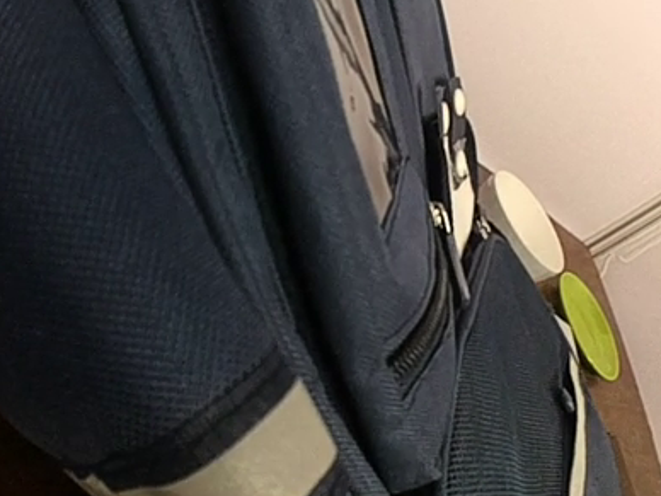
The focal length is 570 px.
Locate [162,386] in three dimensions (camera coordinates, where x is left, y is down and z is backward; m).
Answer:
(0.020, 0.016, -0.065)

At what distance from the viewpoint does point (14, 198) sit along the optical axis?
6.1cm

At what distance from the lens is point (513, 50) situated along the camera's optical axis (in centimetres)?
62.3

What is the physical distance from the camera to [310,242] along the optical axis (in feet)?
0.330

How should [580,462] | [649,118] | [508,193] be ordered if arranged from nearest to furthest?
1. [580,462]
2. [508,193]
3. [649,118]

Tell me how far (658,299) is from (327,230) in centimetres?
94.0

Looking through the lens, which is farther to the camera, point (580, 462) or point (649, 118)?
point (649, 118)

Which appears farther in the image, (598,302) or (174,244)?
(598,302)

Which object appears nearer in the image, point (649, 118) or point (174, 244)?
point (174, 244)

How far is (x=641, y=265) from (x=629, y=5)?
49.0 cm

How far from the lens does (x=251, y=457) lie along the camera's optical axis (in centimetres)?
6.7

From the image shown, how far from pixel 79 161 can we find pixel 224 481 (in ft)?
0.141

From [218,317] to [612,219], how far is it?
3.211ft

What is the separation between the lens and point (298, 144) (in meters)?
0.095

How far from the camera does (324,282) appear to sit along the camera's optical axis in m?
0.104

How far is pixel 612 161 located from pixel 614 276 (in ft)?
0.797

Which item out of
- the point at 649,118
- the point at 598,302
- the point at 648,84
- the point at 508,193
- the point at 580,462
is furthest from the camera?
the point at 598,302

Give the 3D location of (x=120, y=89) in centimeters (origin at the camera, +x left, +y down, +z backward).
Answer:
(2.8, -2.2, -7.2)

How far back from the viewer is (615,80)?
2.192 ft

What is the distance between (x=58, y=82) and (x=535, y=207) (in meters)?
0.593

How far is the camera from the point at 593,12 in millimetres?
585

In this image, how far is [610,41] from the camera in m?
0.618

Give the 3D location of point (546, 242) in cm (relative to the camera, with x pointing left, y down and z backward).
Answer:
(-22.8, -0.6, -57.9)
